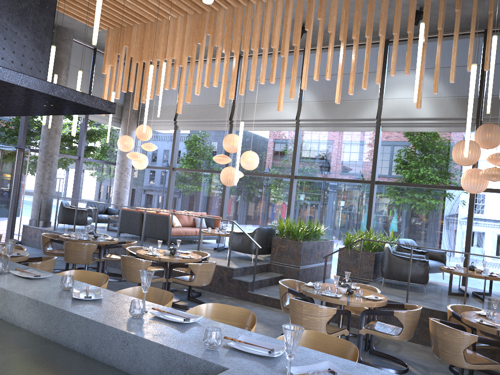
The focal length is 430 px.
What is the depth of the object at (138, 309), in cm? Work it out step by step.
Endpoints: (137, 298), (137, 317)
Actual size ≈ 10.2 cm
Size in pixels = 317 - 298 = 19 px
Depth = focal length * actual size / size in pixels = 430 * 10.2 / 19 = 230.8 cm
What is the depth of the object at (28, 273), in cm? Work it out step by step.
Endpoints: (10, 271), (51, 276)
Actual size ≈ 28.8 cm
Size in pixels = sqrt((51 - 10)^2 + (276 - 271)^2) = 41 px
Depth = focal length * actual size / size in pixels = 430 * 28.8 / 41 = 302.0 cm
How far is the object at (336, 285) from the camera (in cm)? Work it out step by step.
Endpoints: (336, 275), (336, 293)
Actual size ≈ 22.8 cm
Size in pixels = 293 - 275 = 18 px
Depth = focal length * actual size / size in pixels = 430 * 22.8 / 18 = 544.7 cm
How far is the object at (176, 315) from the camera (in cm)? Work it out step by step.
Endpoints: (152, 308), (197, 320)
Actual size ≈ 25.5 cm
Size in pixels = sqrt((197 - 152)^2 + (320 - 308)^2) = 47 px
Depth = focal length * actual size / size in pixels = 430 * 25.5 / 47 = 233.3 cm
